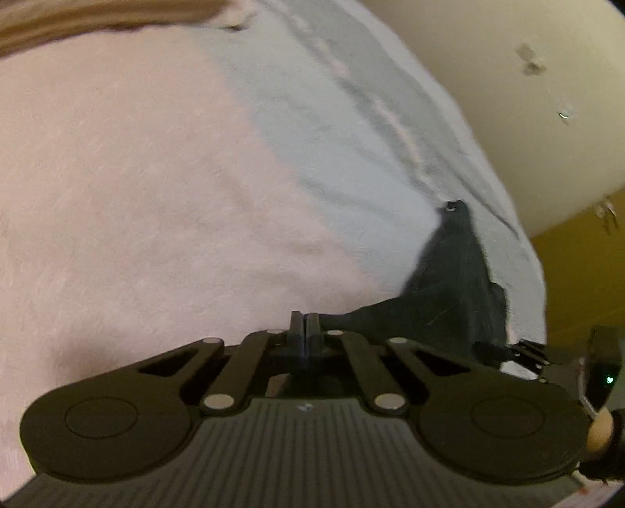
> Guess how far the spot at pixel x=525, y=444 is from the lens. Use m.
0.041 metres.
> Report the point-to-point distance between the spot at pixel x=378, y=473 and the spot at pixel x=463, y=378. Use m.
0.039 metres.
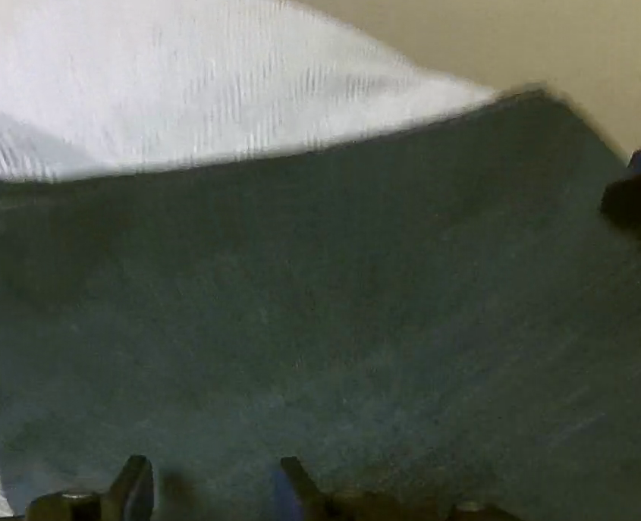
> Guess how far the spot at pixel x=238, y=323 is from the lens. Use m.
0.213 metres.
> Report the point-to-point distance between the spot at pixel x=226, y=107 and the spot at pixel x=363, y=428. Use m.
0.208 metres.
